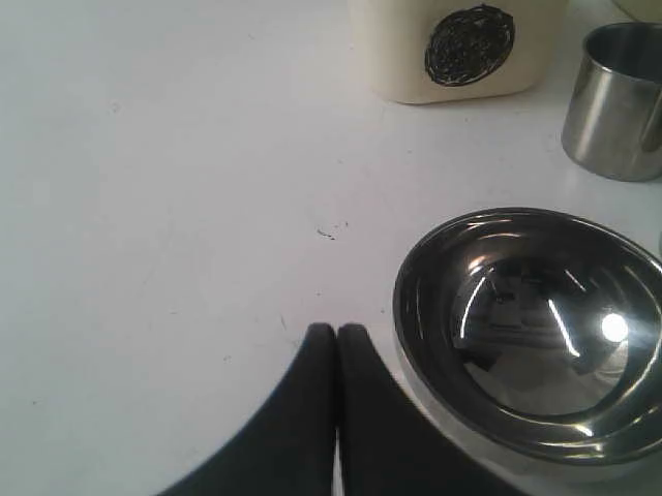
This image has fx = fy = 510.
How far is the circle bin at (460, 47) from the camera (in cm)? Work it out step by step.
Real span: about 15.1 cm
Edge pixels: (359, 51), (551, 51)
Apparent span = 551 - 359 = 192 px
Distance = focal length * real span / apparent span = 510 * 15.1 / 192 = 40.1 cm
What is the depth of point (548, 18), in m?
0.38
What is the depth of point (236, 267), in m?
0.31
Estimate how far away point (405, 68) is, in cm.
39.0
